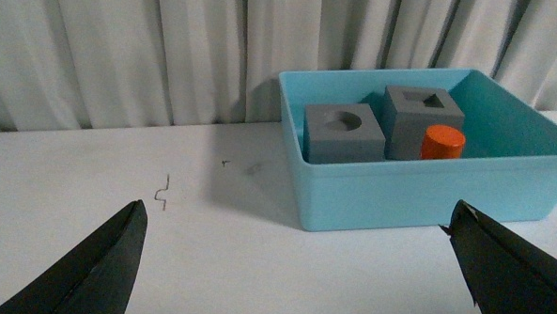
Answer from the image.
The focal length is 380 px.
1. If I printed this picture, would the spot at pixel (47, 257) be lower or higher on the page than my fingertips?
The spot at pixel (47, 257) is lower in the picture.
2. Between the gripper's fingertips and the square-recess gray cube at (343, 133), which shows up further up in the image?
In the image, the square-recess gray cube at (343, 133) appears further up.
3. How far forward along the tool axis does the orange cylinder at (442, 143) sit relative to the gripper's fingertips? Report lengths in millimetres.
The orange cylinder at (442, 143): 287 millimetres.
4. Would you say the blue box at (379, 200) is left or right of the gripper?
right
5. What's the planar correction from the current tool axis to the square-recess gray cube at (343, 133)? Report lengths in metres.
Go 0.096 metres right and 0.164 metres down.
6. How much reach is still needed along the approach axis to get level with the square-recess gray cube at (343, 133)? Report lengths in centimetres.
30.7 centimetres from the fingertips.
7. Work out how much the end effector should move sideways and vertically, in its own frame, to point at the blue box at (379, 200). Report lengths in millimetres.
The in-plane displacement from the gripper axis to the blue box at (379, 200) amounts to 124 millimetres right and 203 millimetres down.
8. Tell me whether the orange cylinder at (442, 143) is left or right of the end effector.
Pretty sure it's right.
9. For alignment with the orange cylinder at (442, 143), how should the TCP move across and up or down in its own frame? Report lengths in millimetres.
It's 208 millimetres right and 165 millimetres down in the gripper's frame.
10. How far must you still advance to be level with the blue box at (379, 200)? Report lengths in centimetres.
Around 23.3 centimetres to go.
